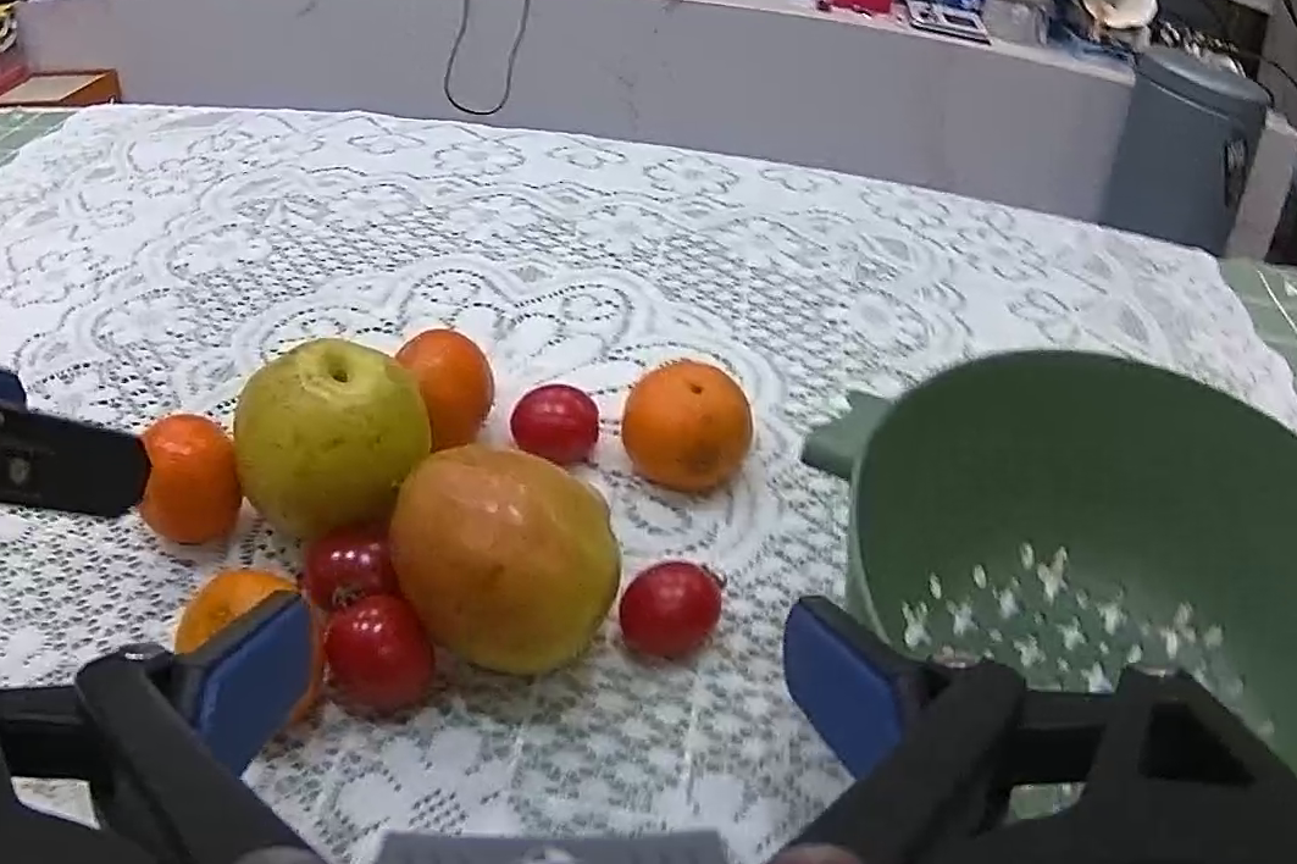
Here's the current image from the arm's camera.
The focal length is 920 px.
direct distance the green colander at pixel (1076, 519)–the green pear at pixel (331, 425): 253 mm
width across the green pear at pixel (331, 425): 62 mm
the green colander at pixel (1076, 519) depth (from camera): 282 mm
